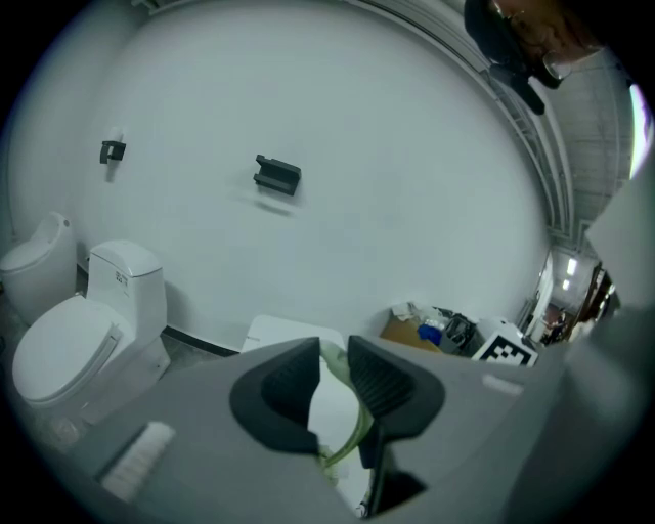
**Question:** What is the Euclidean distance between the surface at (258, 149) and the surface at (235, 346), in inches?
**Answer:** 41.7 in

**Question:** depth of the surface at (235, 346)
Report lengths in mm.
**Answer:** 787 mm

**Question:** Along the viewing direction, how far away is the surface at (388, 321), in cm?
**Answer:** 88.2 cm

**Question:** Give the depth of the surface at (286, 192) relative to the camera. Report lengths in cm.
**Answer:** 60.1 cm

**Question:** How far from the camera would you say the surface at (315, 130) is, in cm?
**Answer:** 53.9 cm

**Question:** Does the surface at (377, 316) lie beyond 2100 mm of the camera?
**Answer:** No

